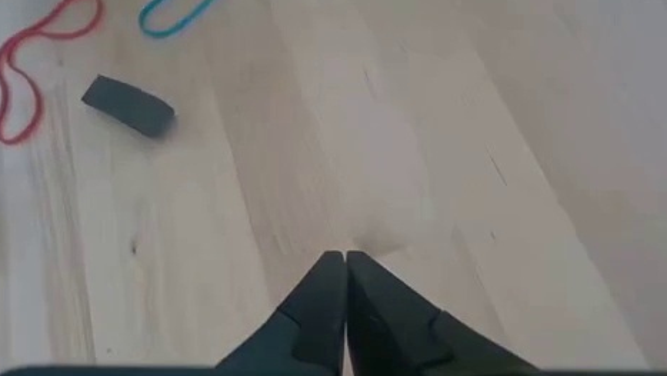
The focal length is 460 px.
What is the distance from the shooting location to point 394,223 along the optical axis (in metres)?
0.22

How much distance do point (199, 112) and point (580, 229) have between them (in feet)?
0.66

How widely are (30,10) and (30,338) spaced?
0.23m

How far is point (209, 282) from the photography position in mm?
223

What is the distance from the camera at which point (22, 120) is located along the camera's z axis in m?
0.28

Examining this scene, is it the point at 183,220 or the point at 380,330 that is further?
the point at 183,220

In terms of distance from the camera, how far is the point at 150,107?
0.827 ft

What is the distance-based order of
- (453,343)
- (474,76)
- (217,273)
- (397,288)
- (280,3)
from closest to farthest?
(453,343) < (397,288) < (217,273) < (474,76) < (280,3)

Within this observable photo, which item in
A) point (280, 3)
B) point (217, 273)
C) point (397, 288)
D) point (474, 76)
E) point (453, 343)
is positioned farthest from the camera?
point (280, 3)

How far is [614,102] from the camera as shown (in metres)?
0.23

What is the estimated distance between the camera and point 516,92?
0.24 m

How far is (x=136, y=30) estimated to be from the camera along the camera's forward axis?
29.1cm

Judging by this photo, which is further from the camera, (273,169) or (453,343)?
(273,169)

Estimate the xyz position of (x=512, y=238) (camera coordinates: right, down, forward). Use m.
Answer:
(0.080, 0.023, 0.213)

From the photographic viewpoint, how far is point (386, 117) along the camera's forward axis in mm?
244

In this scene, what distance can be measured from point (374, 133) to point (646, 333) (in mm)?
144

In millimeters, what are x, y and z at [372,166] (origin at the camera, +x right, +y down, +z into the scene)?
(19, -11, 235)

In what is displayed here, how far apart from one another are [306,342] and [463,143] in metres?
0.19

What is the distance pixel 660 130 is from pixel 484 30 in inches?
3.77

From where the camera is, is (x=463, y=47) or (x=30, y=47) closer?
(x=463, y=47)

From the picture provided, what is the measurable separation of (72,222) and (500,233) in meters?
0.22

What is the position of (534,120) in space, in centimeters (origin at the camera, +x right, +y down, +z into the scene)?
(9.7, -3.2, 23.3)

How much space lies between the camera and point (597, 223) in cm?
21.1
